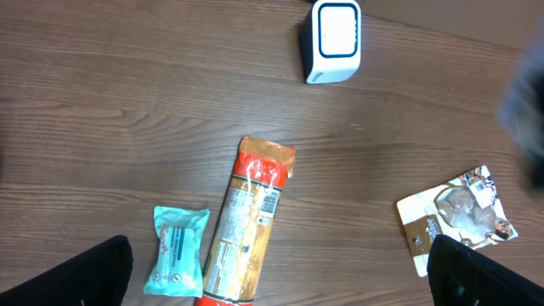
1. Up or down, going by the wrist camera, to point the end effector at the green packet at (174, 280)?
That's a move down.
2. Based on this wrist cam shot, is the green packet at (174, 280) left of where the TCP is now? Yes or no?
yes
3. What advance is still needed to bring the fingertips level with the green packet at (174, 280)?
20.8 cm ahead.
